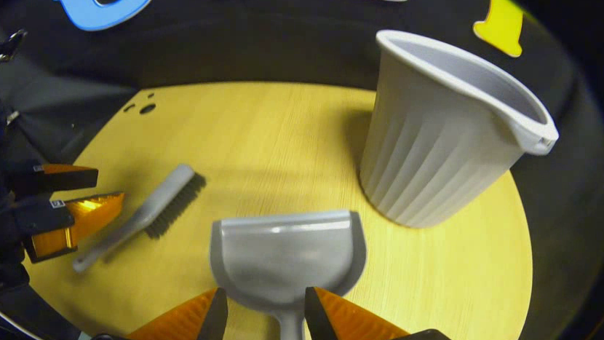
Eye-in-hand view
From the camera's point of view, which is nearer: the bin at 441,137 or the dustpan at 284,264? the bin
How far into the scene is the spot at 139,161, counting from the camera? around 38.5 centimeters
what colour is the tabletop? the tabletop is yellow.
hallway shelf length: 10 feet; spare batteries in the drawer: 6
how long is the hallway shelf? 10 feet
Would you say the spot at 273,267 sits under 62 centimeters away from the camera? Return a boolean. true
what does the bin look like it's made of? plastic, by the look of it
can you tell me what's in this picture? a dustpan, a small brush and a ribbed bin sit on a rounded yellow tabletop, with black and orange gripper parts at the edges.
